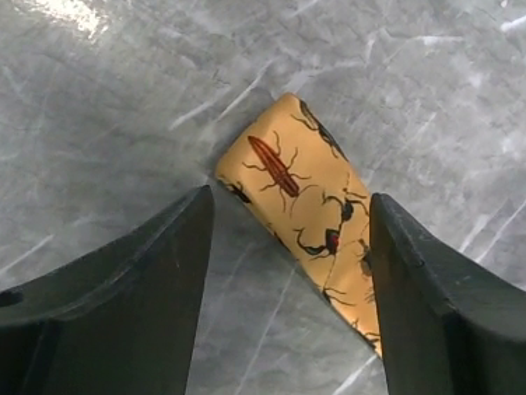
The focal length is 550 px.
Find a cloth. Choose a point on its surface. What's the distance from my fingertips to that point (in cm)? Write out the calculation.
Where the fingertips would meet: at (289, 203), depth: about 14.9 cm
Cloth: at (287, 168), depth: about 17.3 cm
Forward = object depth - fingertip depth = 17.3 - 14.9 = 2.4 cm
Right of the fingertips: about -0.2 cm
Down from the fingertips: about -0.8 cm
Total distance = sqrt(forward^2 + right^2 + down^2) = sqrt(2.4^2 + (-0.2)^2 + (-0.8)^2) = 2.5 cm
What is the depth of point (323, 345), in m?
0.22
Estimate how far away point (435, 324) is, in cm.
7.0
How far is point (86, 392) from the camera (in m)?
0.07
